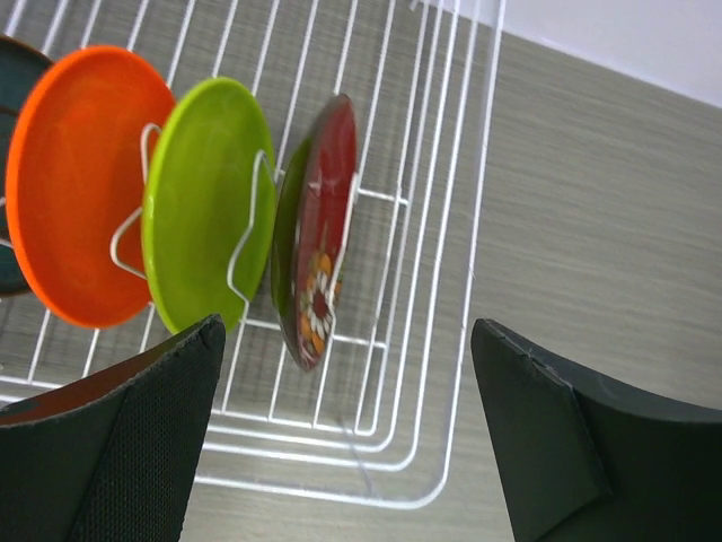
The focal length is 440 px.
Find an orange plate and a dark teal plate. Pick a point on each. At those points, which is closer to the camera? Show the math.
Orange plate: pixel (73, 181), depth ≈ 21.5 cm
Dark teal plate: pixel (24, 64), depth ≈ 23.9 cm
Comparison: 21.5 < 23.9
Closer to the camera: orange plate
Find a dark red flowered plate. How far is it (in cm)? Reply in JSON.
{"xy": [332, 157], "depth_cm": 24.1}
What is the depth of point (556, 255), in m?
0.383
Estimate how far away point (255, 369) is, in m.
0.318
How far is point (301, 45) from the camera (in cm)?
36.1
